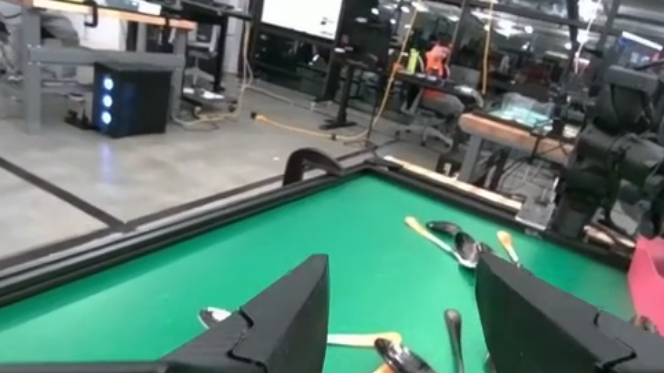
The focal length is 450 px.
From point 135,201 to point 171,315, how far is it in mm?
2174

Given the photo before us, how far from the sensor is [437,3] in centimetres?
465.8

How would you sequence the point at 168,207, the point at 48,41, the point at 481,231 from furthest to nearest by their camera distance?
the point at 48,41
the point at 168,207
the point at 481,231

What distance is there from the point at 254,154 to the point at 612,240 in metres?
2.941

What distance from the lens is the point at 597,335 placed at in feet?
0.206

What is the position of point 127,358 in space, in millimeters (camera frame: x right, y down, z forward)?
(-138, 117, 308)

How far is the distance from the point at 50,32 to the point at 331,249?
330.4 cm

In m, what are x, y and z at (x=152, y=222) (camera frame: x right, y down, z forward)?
(-0.851, 0.172, 2.178)

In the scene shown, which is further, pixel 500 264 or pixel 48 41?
pixel 48 41

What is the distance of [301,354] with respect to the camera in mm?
76

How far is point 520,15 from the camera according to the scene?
441.1 centimetres

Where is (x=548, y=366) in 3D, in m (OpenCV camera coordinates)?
(0.036, 0.030, 0.070)

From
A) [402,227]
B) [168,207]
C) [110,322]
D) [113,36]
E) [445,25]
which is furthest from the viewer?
[445,25]

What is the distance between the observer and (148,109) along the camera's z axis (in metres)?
3.255

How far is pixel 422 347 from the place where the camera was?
1.240 feet

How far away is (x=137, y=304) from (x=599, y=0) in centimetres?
508.7

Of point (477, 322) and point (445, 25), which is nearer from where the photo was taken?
point (477, 322)

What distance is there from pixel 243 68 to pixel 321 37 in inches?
40.02

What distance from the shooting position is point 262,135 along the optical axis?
3.931 metres

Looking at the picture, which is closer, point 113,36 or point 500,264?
point 500,264

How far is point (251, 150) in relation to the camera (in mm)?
3477

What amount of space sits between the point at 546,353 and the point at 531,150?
1958 mm

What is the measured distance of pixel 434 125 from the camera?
177.00 inches
